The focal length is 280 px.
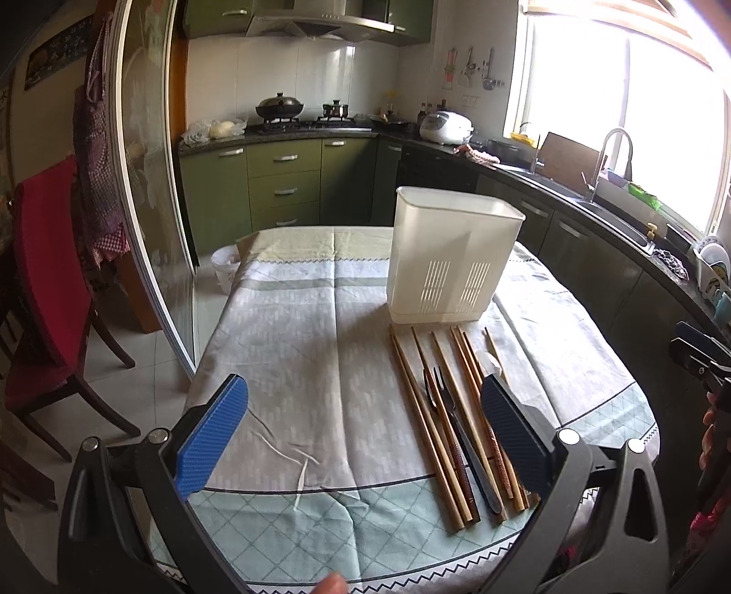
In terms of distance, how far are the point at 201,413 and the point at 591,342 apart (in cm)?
50.6

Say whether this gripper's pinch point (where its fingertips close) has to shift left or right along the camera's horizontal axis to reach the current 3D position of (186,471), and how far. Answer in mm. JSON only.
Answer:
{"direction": "left", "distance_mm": 51}

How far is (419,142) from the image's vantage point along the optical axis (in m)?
1.400

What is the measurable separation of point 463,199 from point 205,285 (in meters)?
1.605

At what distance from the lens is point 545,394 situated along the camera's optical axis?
0.892ft

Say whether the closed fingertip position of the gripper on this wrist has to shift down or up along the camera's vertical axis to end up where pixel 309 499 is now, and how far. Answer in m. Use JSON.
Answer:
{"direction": "down", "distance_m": 0.125}

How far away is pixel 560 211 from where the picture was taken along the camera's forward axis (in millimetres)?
794

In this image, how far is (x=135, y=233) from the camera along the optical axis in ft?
1.757

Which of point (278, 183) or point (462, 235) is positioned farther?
point (278, 183)

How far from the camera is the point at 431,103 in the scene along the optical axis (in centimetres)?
171.1

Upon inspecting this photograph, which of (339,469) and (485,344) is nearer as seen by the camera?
(339,469)

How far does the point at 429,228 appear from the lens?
265 millimetres

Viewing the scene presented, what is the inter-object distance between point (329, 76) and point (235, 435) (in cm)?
237.0

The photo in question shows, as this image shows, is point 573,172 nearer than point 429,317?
No

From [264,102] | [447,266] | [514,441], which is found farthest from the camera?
[264,102]

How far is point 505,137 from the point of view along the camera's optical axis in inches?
54.61

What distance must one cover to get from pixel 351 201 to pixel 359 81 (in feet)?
3.602

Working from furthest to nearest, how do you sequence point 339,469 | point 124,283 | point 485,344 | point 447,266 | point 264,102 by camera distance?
point 264,102, point 124,283, point 485,344, point 447,266, point 339,469

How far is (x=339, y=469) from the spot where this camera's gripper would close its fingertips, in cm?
13.4

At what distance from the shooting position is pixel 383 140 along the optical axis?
63.38 inches

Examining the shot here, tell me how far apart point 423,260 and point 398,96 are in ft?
7.730

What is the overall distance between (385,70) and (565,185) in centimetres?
176.3

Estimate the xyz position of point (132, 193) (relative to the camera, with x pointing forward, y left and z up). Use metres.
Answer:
(0.547, 0.645, 0.296)

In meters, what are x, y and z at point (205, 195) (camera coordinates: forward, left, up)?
(1.389, 0.926, 0.612)

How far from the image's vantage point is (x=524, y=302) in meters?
0.410

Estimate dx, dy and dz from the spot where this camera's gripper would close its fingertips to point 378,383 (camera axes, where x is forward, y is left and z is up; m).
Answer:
(0.151, -0.016, -0.051)

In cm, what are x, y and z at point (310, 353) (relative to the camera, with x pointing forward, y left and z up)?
(30.5, 5.8, -6.0)
